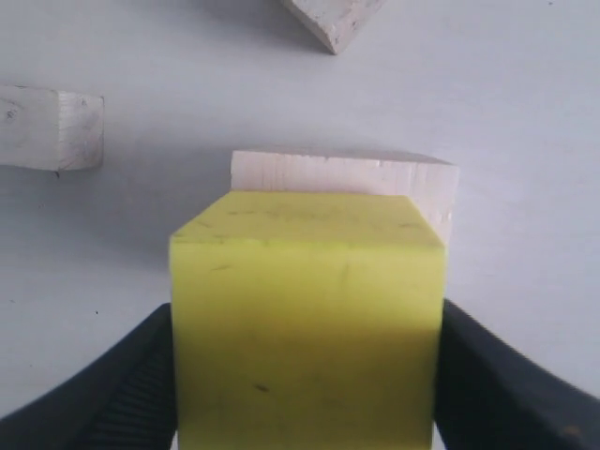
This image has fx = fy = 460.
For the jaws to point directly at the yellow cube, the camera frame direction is up.
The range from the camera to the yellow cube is 9.0 centimetres.
